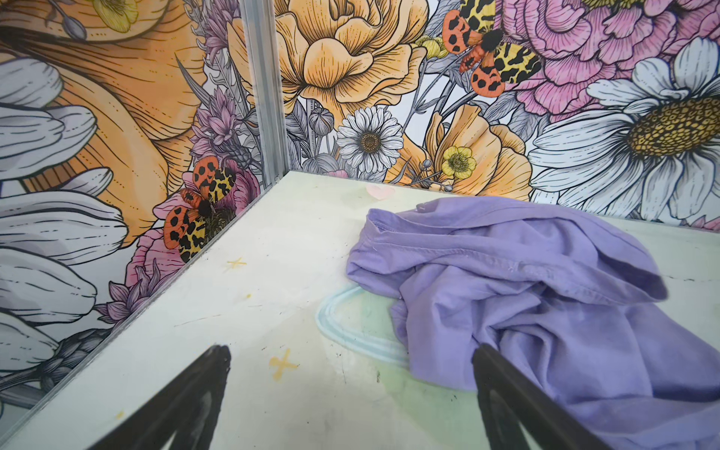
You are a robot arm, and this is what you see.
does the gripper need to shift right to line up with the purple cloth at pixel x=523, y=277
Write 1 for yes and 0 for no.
1
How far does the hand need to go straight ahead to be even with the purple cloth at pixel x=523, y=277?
About 86mm.
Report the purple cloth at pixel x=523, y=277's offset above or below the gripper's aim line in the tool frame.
33mm down.
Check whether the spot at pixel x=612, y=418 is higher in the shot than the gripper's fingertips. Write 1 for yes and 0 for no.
0.
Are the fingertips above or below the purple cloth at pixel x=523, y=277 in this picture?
Below.
